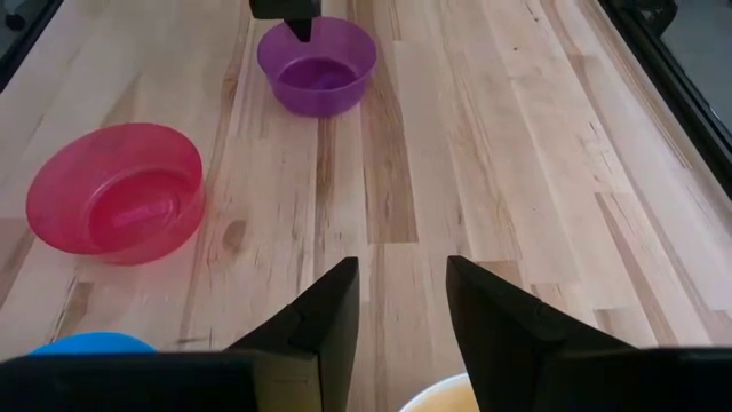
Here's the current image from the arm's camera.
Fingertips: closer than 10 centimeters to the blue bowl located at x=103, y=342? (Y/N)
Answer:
N
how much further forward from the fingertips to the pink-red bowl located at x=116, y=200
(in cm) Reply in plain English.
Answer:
The fingertips would draw level with the pink-red bowl located at x=116, y=200 after a forward move of 19.8 centimeters.
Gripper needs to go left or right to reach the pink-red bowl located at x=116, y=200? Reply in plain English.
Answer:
To reach the pink-red bowl located at x=116, y=200, the hand has to go left.
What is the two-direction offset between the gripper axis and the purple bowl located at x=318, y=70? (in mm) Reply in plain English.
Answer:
To center the purple bowl located at x=318, y=70 on the tool axis, the gripper moves 74 millimeters left and 55 millimeters up.
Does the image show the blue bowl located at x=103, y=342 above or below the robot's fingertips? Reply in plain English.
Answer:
In the image, the blue bowl located at x=103, y=342 is below the robot's fingertips.
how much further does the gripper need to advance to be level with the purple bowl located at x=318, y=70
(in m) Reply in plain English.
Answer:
The along-axis distance from the fingertips to the purple bowl located at x=318, y=70 works out to 0.350 meters.
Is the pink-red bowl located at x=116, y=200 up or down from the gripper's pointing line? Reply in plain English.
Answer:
To aim directly at the pink-red bowl located at x=116, y=200, the end effector must shift, in its own frame, down.
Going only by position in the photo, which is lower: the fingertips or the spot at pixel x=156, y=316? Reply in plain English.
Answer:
In the photo, the spot at pixel x=156, y=316 appears lower than the fingertips.
